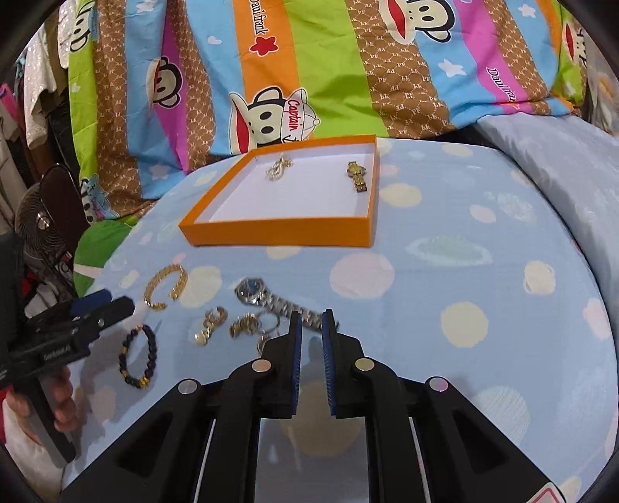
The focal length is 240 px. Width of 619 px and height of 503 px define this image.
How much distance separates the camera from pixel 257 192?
31.3 centimetres

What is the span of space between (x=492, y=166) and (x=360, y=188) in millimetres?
204

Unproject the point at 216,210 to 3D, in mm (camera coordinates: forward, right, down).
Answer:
(300, -127, -67)

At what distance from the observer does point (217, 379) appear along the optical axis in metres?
0.14

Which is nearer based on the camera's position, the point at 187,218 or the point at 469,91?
the point at 187,218

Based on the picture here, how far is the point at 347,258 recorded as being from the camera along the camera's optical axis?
0.19 m

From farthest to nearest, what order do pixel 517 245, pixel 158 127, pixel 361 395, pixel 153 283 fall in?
1. pixel 158 127
2. pixel 153 283
3. pixel 517 245
4. pixel 361 395

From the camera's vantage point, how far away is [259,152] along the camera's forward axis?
0.37m

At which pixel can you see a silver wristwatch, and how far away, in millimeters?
(267,299), 180 millimeters

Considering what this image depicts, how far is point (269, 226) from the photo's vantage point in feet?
0.68

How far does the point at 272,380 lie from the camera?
0.07m

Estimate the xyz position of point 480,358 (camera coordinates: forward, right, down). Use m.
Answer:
(0.111, 0.104, 0.060)

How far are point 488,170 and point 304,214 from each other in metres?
0.25

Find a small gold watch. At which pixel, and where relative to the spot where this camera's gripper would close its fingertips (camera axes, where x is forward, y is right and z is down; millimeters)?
[357, 175], offset (145, 55, -139)

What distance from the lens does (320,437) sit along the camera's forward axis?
0.351 feet

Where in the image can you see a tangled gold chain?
[278, 167]

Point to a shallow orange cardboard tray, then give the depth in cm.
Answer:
(278, 229), 20.6 cm

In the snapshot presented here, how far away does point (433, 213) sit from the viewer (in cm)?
20.7

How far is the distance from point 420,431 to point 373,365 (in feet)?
0.10

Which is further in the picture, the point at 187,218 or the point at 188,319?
the point at 187,218

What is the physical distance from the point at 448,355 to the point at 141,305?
292mm
